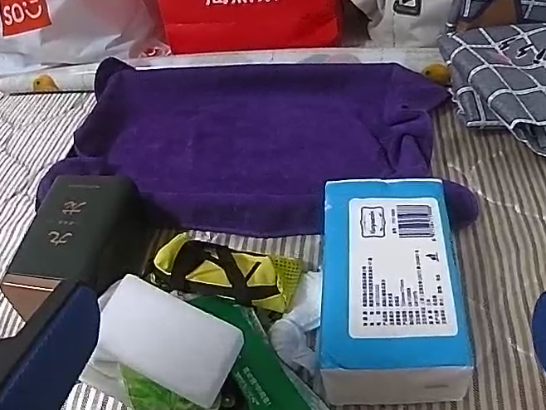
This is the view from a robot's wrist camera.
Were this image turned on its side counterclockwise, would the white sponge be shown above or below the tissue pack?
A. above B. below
B.
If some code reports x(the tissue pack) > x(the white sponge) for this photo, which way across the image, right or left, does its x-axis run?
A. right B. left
A.
